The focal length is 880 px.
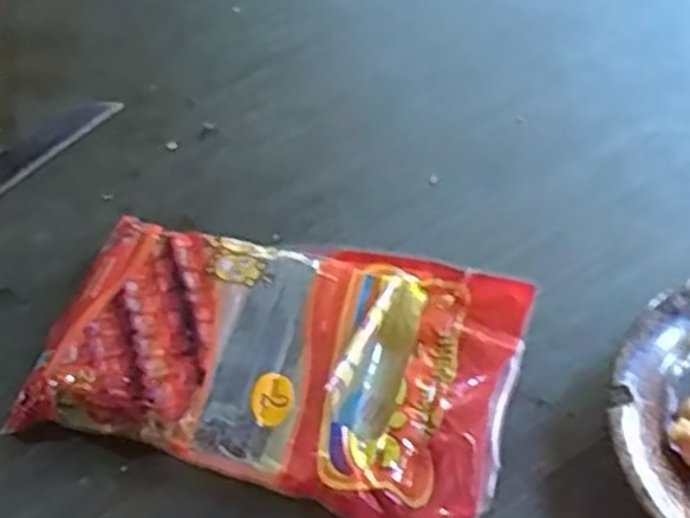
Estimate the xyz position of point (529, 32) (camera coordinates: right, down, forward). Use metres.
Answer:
(0.124, -0.151, 0.631)

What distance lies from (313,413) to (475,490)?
0.083m

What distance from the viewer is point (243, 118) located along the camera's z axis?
22.93 inches

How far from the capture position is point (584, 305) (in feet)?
1.576

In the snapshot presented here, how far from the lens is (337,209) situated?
530 mm

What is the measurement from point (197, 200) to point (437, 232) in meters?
0.146

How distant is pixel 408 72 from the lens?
0.599 m

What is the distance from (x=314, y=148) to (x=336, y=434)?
209mm

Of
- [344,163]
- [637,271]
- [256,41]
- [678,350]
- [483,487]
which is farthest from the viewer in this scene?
[256,41]

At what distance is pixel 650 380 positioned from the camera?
428mm

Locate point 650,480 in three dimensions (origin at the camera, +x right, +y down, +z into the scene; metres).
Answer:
(0.136, 0.099, 0.393)

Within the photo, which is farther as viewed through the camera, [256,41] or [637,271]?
[256,41]

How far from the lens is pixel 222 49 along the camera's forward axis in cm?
62.7

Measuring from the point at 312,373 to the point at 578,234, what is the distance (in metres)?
0.186

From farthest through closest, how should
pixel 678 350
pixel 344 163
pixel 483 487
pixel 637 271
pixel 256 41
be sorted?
pixel 256 41 → pixel 344 163 → pixel 637 271 → pixel 678 350 → pixel 483 487

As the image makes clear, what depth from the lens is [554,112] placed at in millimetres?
576

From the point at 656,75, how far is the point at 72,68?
0.392m

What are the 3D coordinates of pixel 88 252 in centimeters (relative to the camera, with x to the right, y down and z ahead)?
(-15.3, -0.4, 51.8)

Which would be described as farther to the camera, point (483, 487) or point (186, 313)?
point (186, 313)

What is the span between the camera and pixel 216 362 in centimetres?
43.7

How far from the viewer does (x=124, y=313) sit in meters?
0.448

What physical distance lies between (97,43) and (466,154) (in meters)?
0.277

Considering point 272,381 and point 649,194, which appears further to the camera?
point 649,194
